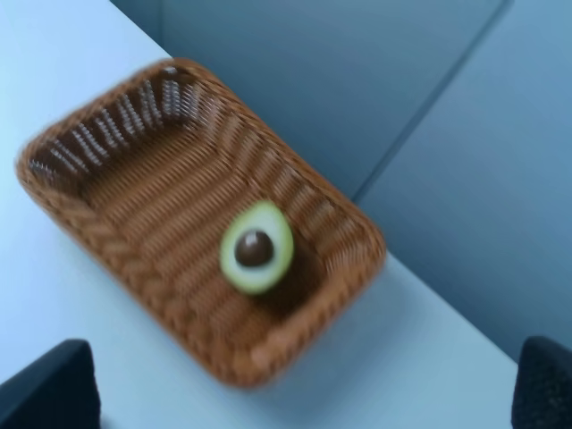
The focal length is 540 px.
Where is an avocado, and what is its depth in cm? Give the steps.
Position in the image: (256, 248)
Edges: (227, 279), (285, 221)
Span in the image = √((285 − 227)² + (279 − 221)²) = 82 px
Actual span ≈ 7.3 cm
Depth = focal length × actual span ÷ span in the image = 540 × 7.3 ÷ 82 = 48.1 cm
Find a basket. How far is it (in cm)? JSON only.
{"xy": [99, 232], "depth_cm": 45.2}
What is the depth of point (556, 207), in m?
0.52
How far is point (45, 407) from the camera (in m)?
0.10
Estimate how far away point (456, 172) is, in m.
0.58
